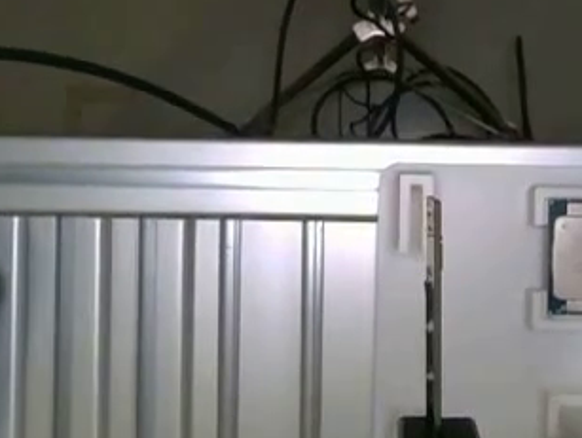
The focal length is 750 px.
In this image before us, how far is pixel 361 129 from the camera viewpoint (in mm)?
1105

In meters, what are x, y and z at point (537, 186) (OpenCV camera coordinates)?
(0.115, -0.015, 0.336)

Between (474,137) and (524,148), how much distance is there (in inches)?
31.50

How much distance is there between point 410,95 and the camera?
1.146m

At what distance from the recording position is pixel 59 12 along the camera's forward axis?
1.248 metres

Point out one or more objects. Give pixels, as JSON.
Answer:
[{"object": "ram", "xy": [431, 285]}]

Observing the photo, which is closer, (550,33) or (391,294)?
(391,294)

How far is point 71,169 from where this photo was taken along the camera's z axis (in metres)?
0.374

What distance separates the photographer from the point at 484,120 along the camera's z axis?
1096 mm

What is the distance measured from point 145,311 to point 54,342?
0.046m

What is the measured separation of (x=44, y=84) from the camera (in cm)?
125.7

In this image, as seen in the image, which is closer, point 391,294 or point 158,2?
point 391,294

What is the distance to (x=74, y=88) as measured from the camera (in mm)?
1250

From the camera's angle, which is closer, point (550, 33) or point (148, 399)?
point (148, 399)

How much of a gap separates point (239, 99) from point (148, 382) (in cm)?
87.9

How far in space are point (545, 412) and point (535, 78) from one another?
35.93 inches

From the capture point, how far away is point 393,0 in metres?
0.794

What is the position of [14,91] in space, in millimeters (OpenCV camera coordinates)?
(-447, -210, 1264)
